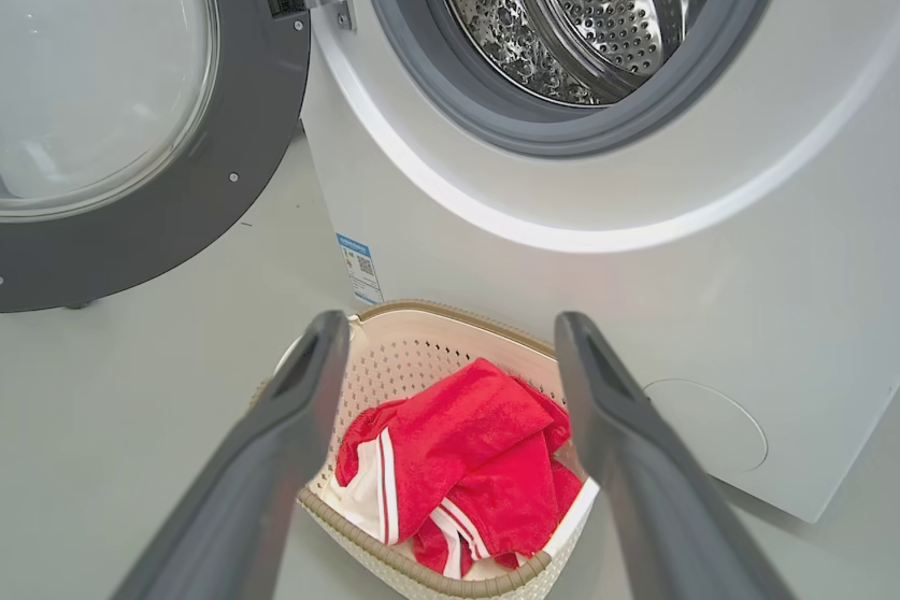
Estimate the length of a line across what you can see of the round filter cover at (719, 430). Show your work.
Actual span ≈ 10.4 cm
Opposite edges: (677, 378), (752, 471)
Apparent span = √((752 − 677)² + (471 − 378)²) = 119 px
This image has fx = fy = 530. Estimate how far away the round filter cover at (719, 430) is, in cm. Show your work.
Distance = focal length × actual span ÷ apparent span = 530 × 10.4 ÷ 119 = 46.3 cm
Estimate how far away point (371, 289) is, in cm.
70.5
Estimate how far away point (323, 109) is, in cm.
56.4
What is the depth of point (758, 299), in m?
0.359
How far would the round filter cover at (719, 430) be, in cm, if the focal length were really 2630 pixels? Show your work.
Distance = focal length × actual span ÷ apparent span = 2630 × 10.4 ÷ 119 = 229.8 cm
